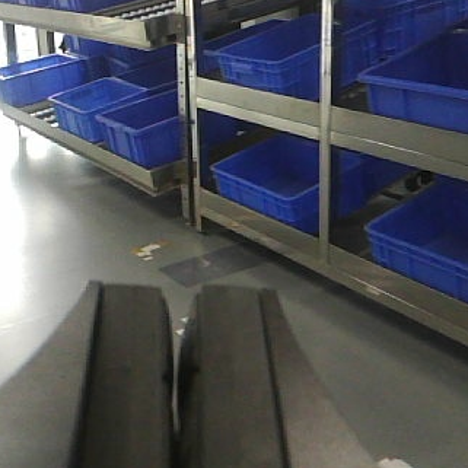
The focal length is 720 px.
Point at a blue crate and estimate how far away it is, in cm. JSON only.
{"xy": [78, 107], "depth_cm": 306.3}
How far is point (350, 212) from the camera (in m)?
2.163
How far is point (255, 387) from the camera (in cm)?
8.6
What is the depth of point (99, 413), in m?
0.084
